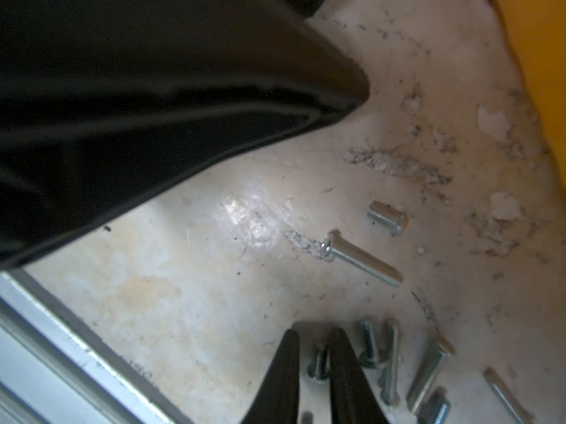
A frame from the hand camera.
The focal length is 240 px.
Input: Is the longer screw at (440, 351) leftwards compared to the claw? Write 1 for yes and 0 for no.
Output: 0
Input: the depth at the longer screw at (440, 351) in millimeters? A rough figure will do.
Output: The longer screw at (440, 351) sits 91mm from the camera.
